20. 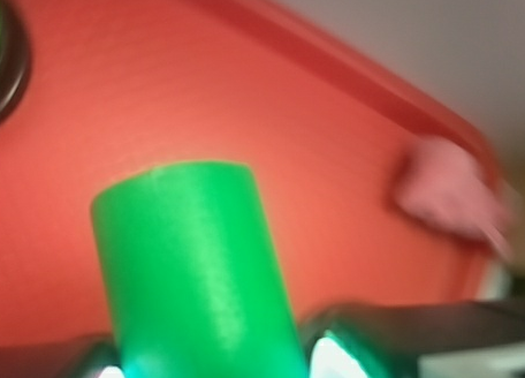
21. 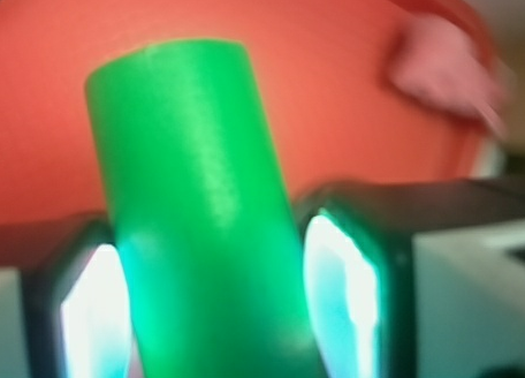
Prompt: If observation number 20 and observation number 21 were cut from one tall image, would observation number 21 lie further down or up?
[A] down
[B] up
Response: [A] down

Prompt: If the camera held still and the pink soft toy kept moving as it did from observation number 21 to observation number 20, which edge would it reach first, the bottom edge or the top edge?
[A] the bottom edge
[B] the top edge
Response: [A] the bottom edge

